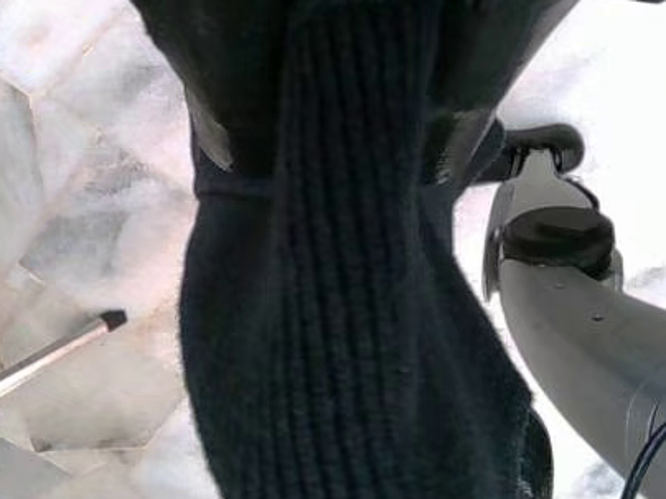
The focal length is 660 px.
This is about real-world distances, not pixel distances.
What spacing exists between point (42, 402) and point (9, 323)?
0.15 meters

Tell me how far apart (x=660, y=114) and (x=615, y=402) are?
1.782ft

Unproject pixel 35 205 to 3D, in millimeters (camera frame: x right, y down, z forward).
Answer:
(-409, -61, 870)

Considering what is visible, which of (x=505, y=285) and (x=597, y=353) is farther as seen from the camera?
(x=505, y=285)

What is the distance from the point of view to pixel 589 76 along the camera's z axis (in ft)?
2.46

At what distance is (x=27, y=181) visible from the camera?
33.71 inches

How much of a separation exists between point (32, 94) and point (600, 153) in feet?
2.33

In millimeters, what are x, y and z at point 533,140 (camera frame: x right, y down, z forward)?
(228, -125, 759)

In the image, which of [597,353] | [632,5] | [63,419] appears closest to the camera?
[597,353]

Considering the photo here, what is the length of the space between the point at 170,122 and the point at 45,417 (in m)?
0.54

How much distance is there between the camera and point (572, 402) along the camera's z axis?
0.37 m

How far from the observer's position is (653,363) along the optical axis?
1.099 ft

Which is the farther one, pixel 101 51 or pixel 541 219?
pixel 101 51

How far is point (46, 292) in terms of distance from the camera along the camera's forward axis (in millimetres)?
928

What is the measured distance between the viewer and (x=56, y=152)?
83.6 centimetres

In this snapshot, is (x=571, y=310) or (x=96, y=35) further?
(x=96, y=35)

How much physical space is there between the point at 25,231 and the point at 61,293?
10.5 cm

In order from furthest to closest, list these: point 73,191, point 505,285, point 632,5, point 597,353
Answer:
point 73,191 > point 632,5 > point 505,285 > point 597,353

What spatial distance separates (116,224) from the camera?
0.88 meters

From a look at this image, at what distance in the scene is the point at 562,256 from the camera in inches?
17.68

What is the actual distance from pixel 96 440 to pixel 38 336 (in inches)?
7.98

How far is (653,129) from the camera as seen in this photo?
0.78m

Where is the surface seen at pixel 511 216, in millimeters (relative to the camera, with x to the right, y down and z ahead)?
(152, -29, 570)
